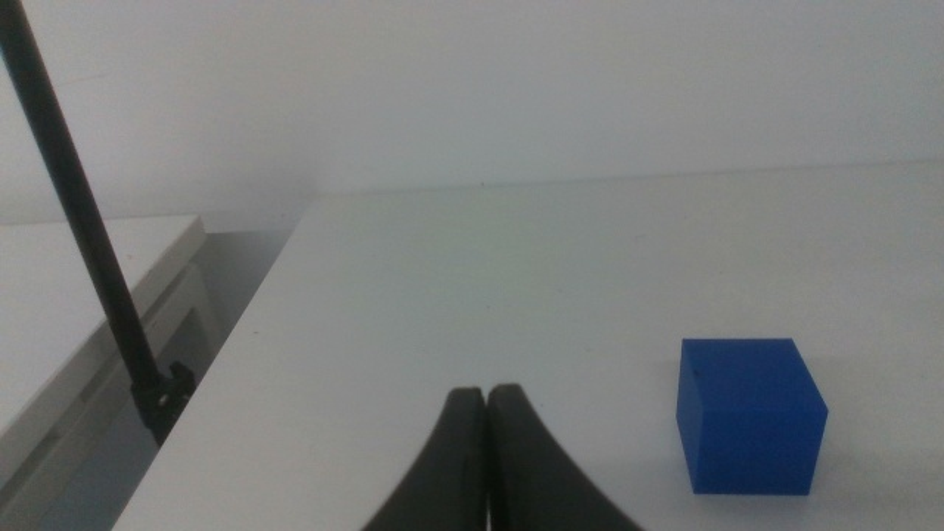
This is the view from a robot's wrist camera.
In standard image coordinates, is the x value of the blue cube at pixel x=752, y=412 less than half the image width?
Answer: No
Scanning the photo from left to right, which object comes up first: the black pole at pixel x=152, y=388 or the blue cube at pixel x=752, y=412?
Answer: The black pole
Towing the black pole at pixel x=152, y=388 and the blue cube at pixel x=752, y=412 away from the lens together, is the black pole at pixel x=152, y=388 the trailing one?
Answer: No
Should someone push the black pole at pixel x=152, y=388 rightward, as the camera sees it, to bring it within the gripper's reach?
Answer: Yes
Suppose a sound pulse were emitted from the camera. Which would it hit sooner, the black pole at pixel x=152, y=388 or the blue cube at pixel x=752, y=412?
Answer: The blue cube
